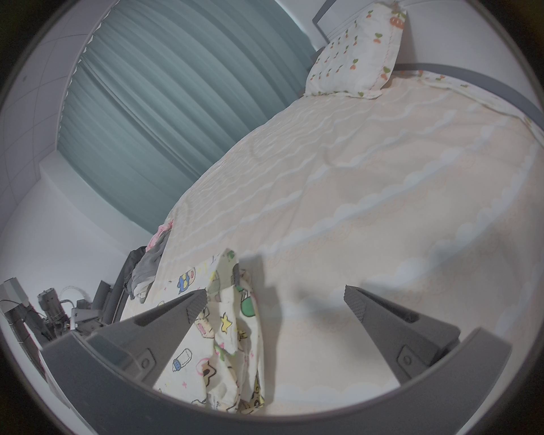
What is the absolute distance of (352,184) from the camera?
15.8 centimetres

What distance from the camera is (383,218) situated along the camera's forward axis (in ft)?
0.380

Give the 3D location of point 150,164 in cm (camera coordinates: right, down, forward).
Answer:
(-143.6, -63.1, 136.7)

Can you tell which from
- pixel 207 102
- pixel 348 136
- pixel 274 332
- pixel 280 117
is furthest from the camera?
pixel 207 102

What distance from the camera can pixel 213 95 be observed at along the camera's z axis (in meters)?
1.007

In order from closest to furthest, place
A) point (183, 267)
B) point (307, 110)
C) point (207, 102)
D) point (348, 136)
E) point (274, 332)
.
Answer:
point (274, 332), point (348, 136), point (183, 267), point (307, 110), point (207, 102)

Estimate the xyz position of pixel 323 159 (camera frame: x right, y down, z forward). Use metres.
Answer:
(0.083, -0.095, 0.220)

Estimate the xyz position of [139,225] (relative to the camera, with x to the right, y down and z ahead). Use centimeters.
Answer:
(-229.1, 11.8, 202.0)

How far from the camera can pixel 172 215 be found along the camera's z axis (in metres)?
1.024

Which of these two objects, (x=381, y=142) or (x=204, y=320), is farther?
(x=381, y=142)

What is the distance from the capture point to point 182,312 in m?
0.061

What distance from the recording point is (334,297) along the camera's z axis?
0.354 ft

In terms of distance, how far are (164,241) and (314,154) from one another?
738 millimetres

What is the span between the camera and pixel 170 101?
97.6 cm

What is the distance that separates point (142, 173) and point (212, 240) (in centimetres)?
195.7

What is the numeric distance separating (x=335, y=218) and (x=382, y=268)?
6.9 cm

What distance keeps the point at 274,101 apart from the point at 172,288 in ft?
4.853

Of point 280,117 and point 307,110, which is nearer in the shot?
point 307,110

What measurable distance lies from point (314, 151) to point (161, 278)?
54.7 centimetres

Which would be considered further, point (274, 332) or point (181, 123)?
point (181, 123)

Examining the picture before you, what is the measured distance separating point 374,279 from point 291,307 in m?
0.078

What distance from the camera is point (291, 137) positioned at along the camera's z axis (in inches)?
15.72

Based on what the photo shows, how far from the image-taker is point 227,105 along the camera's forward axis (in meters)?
1.086
